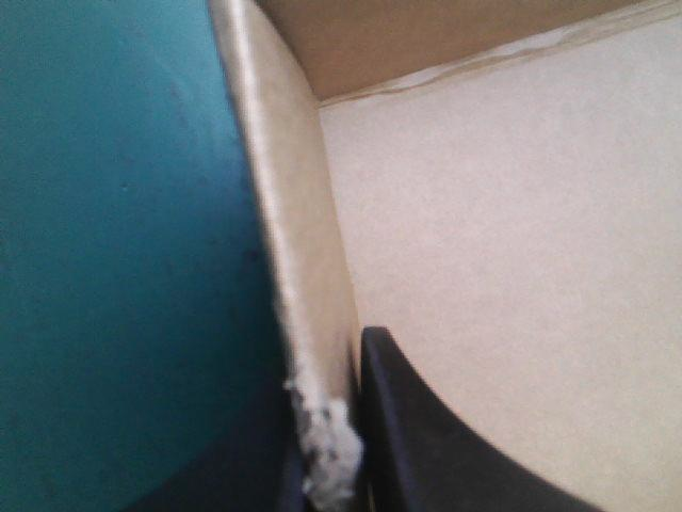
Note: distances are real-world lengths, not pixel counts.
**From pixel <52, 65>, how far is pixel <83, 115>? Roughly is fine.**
As the crow flies, pixel <52, 65> to pixel <83, 115> is 17 millimetres.

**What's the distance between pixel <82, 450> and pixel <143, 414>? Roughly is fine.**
Pixel <143, 414> lies at a distance from pixel <82, 450> of about 22 millimetres.

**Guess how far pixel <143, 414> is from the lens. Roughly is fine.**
The scene depth at pixel <143, 414> is 167 millimetres.

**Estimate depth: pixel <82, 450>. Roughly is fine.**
The range from the camera to pixel <82, 450> is 167 millimetres.

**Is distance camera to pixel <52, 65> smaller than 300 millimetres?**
Yes

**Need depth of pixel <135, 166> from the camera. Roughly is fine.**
The camera's distance to pixel <135, 166> comes out to 161 millimetres.

